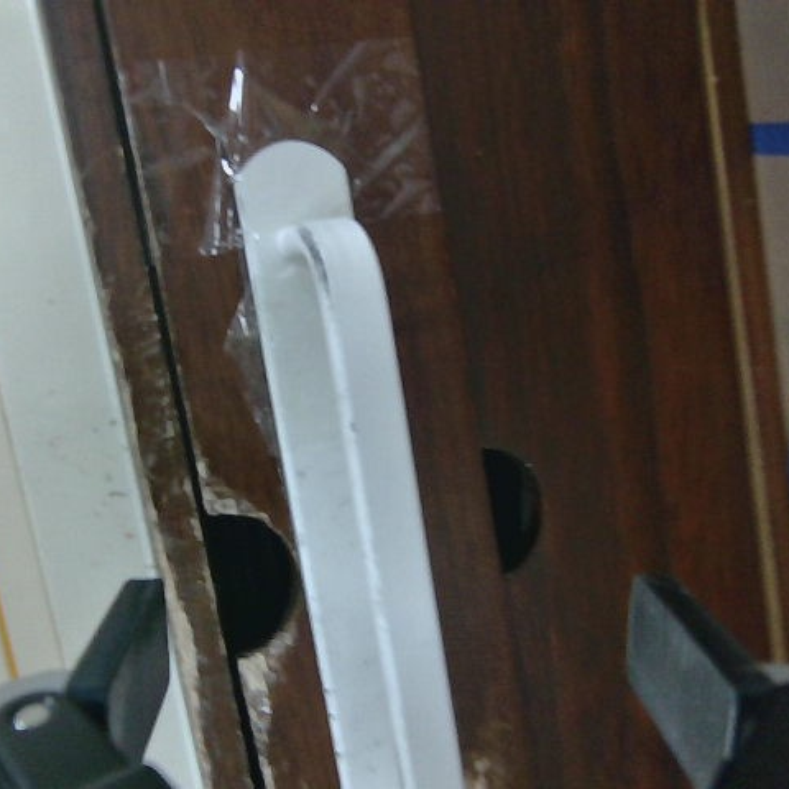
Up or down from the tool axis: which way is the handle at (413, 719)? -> down
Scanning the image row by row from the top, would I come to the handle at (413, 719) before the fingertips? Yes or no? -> no
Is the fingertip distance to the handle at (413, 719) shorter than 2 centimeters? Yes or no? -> no
